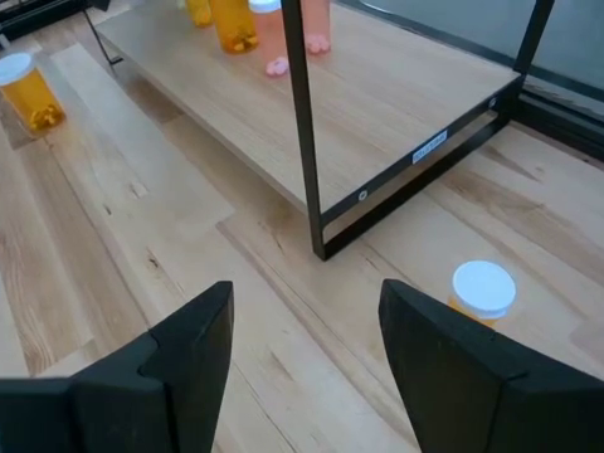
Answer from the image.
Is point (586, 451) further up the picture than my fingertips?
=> No
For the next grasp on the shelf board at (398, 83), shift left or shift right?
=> Right
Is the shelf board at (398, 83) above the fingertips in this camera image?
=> Yes
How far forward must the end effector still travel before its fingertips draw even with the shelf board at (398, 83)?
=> Roughly 238 millimeters
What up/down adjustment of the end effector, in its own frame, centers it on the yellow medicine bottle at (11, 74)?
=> 57 millimeters up
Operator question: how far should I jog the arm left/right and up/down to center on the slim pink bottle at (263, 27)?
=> 17 millimeters to the left / 91 millimeters up
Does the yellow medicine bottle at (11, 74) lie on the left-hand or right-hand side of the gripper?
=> Left
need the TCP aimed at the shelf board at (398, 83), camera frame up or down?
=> Up
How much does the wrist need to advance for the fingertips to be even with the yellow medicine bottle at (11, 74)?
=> Roughly 321 millimeters
